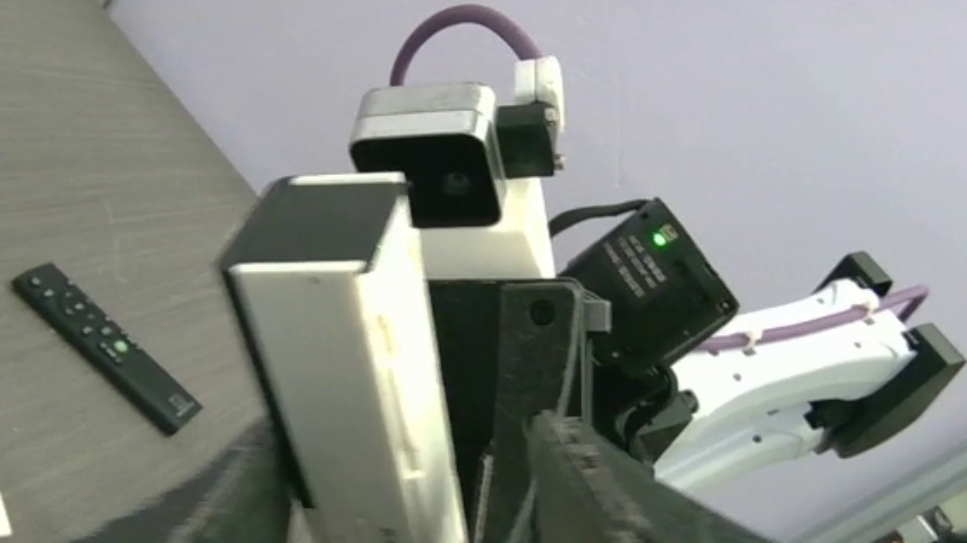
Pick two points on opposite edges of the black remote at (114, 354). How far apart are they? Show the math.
Physical size ≈ 14.8 cm
Edge pixels: (28, 272), (186, 422)
Size in pixels = √((186 - 28)² + (422 - 272)²) = 218 px
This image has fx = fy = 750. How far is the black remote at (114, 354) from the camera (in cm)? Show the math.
Distance from the camera = focal length × physical size / size in pixels = 750 × 14.8 / 218 = 50.9 cm
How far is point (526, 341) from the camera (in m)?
0.211
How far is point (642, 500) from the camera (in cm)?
9.4
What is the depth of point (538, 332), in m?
0.211
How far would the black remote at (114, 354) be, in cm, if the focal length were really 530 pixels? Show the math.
Distance from the camera = focal length × physical size / size in pixels = 530 × 14.8 / 218 = 36.0 cm
